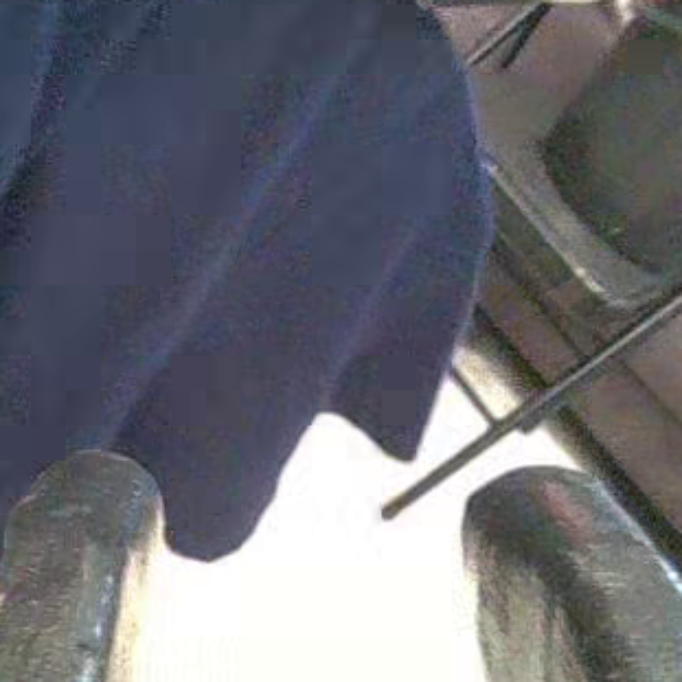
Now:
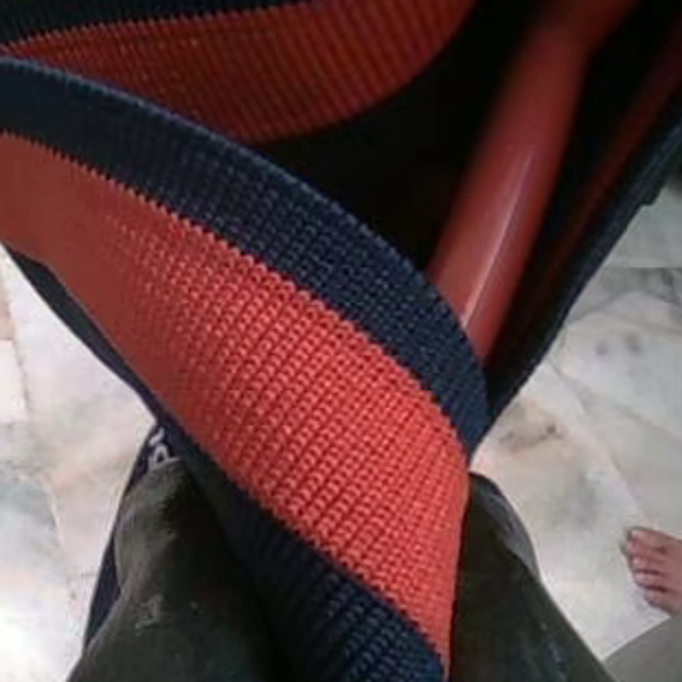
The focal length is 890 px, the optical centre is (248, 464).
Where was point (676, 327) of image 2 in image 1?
hidden
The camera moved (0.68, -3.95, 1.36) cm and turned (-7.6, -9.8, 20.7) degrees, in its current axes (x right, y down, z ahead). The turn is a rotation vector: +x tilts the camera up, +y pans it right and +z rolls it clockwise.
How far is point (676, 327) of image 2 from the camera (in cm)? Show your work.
In image 1: hidden, so can't triangulate
Estimated depth ≈ 119.6 cm
